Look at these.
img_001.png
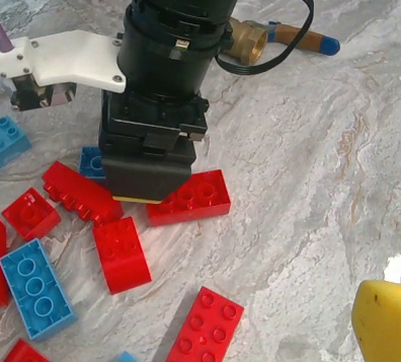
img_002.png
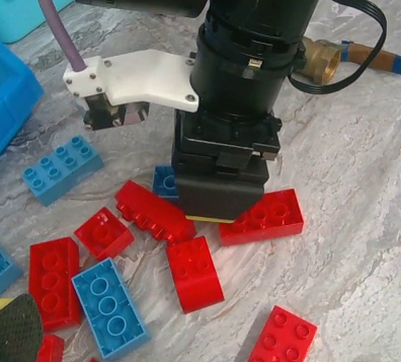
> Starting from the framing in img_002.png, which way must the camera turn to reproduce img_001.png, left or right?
right
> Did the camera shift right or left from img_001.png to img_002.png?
left
